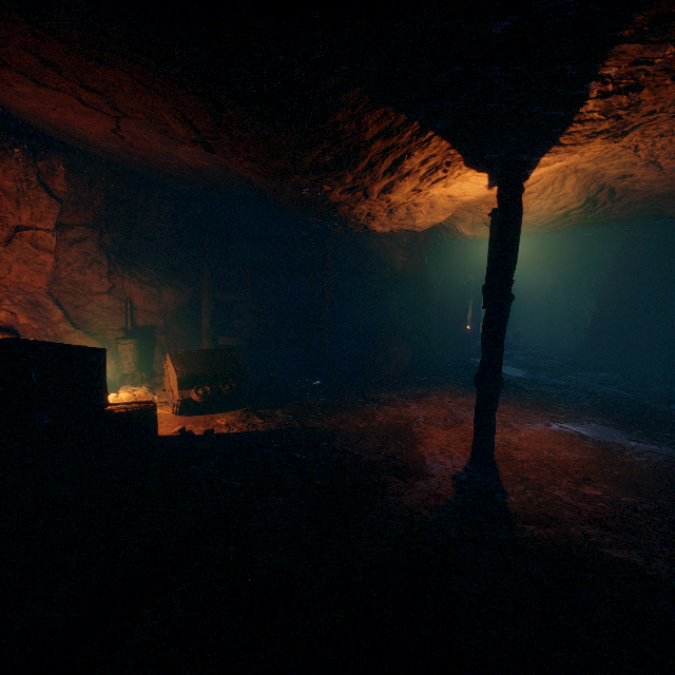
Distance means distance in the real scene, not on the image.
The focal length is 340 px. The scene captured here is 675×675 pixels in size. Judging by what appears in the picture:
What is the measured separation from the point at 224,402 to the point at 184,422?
0.96m

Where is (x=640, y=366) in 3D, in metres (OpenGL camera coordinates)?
(11.53, -1.10, -12.84)

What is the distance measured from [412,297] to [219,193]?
8125mm

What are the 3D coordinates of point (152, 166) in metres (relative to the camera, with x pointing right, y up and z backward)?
(-3.91, 3.62, -7.12)

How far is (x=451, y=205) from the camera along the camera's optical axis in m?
7.97

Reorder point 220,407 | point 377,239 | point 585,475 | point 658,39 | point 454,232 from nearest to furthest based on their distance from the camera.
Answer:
point 658,39, point 585,475, point 220,407, point 454,232, point 377,239

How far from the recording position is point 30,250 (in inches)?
276

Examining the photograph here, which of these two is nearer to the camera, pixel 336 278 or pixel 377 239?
pixel 377 239

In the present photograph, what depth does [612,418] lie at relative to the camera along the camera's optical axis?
26.2 ft

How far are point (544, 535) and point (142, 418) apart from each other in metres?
5.59

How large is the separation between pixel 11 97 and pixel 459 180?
686 centimetres

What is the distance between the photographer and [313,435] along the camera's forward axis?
633 centimetres

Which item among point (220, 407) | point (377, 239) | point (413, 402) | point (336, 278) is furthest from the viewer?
point (336, 278)

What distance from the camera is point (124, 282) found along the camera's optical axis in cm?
888

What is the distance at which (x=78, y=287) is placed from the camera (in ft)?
27.7

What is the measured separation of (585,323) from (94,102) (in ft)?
60.4

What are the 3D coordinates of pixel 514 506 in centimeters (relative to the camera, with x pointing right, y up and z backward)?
(235, -225, -449)

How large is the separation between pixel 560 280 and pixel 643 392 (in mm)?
8603

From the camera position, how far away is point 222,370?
7.51 metres

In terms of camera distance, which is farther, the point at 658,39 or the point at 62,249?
the point at 62,249

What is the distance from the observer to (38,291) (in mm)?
7777

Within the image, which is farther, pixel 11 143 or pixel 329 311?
pixel 329 311

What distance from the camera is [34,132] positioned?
19.0ft
